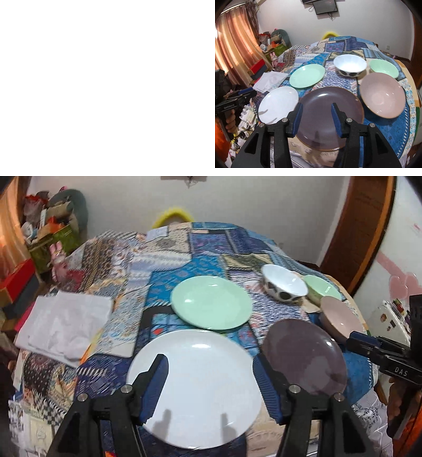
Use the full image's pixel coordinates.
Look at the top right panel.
Range to the spot at pixel x=317, y=20? [cm] Just the number.
114.7
what depth is the pink bowl at x=383, y=95 at
[cm] Just the number.
19.3
Please determine how far apart the spot at pixel x=271, y=38 and the pink bowl at x=383, y=95 are. [cm] Just the number.
208.7
Tell me the distance from the camera to the spot at pixel x=271, y=38. [cm] Just the number.
140.6
Where along the depth axis is the spot at pixel x=341, y=22, counting from the camera? [cm] Just the number.
106.7
Which one is farther, camera-wise: the spot at pixel x=307, y=20 or the spot at pixel x=297, y=99?
spot at pixel x=307, y=20
